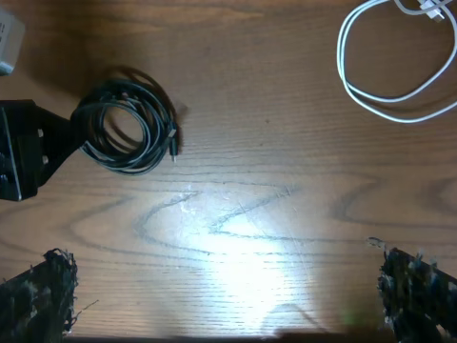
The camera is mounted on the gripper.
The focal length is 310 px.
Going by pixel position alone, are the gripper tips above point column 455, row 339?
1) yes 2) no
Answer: 1)
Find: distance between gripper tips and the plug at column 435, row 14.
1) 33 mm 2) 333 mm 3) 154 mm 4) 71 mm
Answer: 2)
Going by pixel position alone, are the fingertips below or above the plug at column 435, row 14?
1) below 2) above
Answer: 1)
